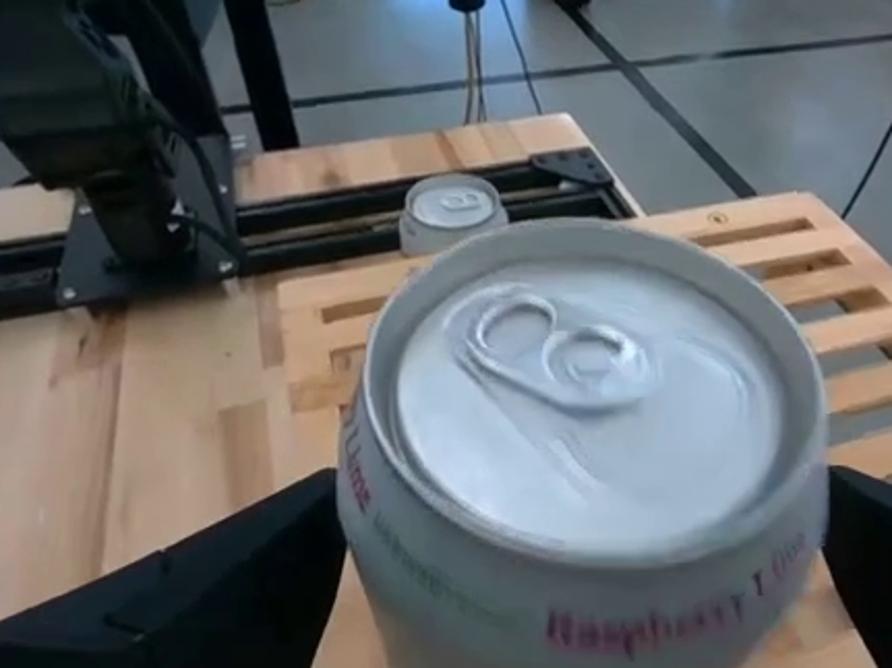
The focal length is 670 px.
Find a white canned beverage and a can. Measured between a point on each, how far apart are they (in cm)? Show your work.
White canned beverage: pixel (584, 443), depth ≈ 8.0 cm
Can: pixel (452, 205), depth ≈ 39.7 cm
Offset in the image plane ≈ 12.1 cm
Depth offset = 39.7 - 8.0 = 31.7 cm
Straight-line distance = sqrt(offset in the image plane^2 + depth offset^2) = sqrt(12.1^2 + 31.7^2) = 33.9 cm
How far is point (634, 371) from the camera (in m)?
0.086
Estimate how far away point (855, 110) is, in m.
2.627
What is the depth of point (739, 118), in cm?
254.6
